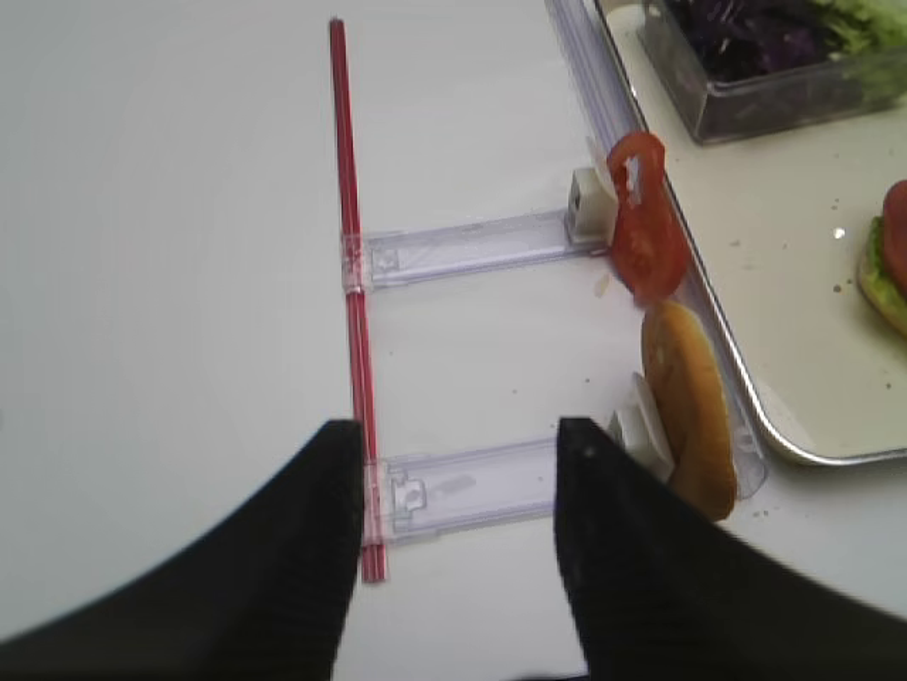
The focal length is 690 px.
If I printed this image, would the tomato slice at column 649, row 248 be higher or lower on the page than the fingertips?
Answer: higher
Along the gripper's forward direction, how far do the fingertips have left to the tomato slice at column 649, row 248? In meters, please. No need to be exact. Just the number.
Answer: 0.25
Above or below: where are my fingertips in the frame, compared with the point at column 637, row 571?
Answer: above
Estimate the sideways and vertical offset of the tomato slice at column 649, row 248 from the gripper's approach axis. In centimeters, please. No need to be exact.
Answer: 10 to the right and 4 down
